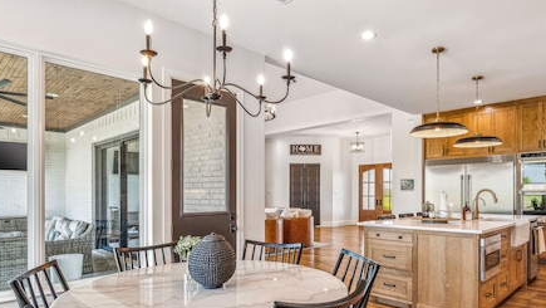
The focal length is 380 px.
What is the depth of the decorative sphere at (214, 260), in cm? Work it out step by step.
Edges: (211, 233), (211, 289)
True size ≈ 25.1 cm
Size in pixels = 289 - 233 = 56 px
Depth = focal length × true size / size in pixels = 380 × 25.1 / 56 = 170.3 cm
